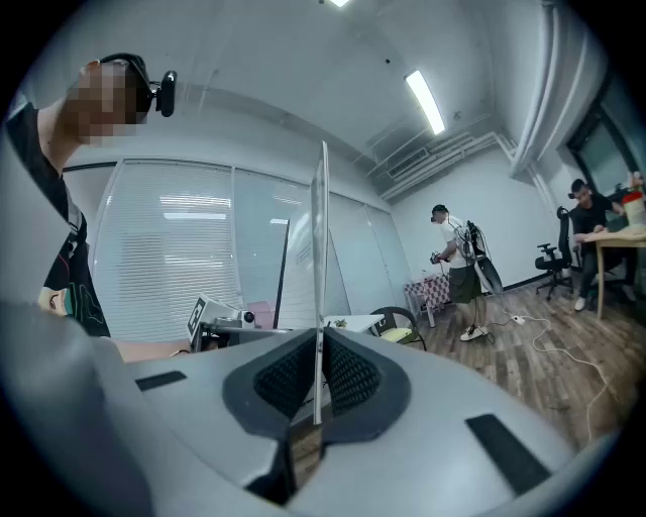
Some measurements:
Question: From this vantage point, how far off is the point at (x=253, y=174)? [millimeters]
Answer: ~1376 mm

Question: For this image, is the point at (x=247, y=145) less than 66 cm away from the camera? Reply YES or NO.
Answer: NO

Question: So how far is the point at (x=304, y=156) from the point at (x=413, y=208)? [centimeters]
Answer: ~252.9 cm

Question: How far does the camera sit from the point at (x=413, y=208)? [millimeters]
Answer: ~3016 mm

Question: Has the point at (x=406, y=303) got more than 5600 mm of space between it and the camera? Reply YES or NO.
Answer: NO

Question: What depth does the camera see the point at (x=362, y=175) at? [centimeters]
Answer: ~297.1 cm

